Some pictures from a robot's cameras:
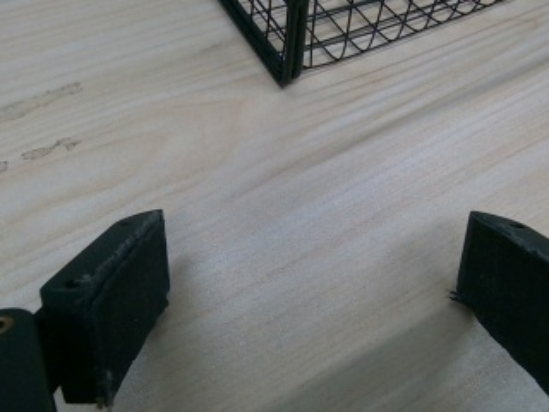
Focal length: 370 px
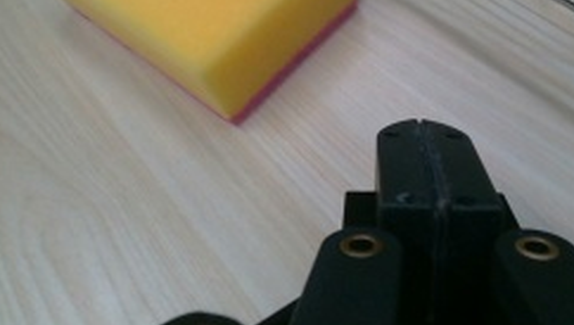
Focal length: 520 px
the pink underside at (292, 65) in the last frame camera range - 18.5 centimeters
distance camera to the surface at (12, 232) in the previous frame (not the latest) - 15.6 centimeters
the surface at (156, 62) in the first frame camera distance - 20.8 centimeters
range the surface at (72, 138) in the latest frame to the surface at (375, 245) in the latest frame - 15.8 centimeters
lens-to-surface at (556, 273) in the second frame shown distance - 6.0 centimeters
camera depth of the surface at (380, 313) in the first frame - 14.2 centimeters
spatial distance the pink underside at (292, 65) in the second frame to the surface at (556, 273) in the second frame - 13.7 centimeters
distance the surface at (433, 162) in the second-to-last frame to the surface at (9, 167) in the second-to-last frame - 19.8 centimeters
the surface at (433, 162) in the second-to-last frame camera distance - 17.7 centimeters
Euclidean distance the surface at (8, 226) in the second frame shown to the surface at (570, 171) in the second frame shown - 18.2 centimeters
